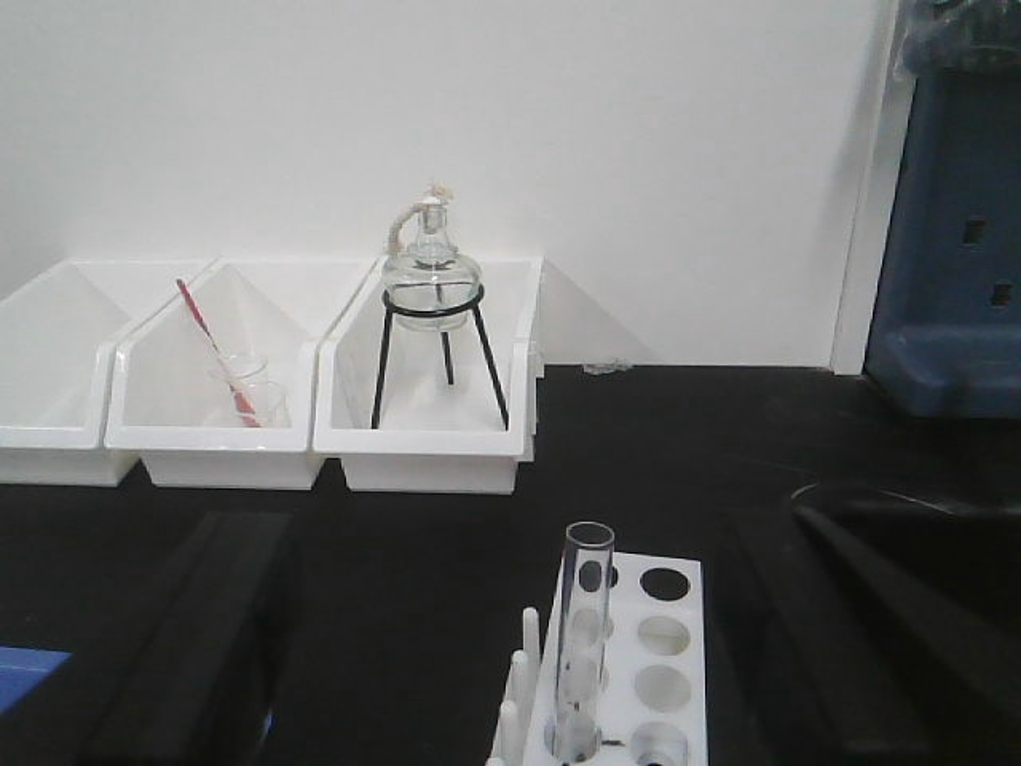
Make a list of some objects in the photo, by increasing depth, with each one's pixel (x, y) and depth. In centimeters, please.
clear glass test tube: [589, 546], 28.1 cm
white test tube rack: [653, 701], 32.6 cm
blue plastic object: [21, 669], 43.2 cm
white plastic bin: [433, 434], 56.1 cm
glass alcohol lamp: [428, 275], 59.8 cm
white plastic bin: [165, 402], 63.7 cm
blue plastic object: [945, 340], 67.9 cm
clear glass beaker: [265, 401], 69.3 cm
white plastic bin: [63, 331], 74.4 cm

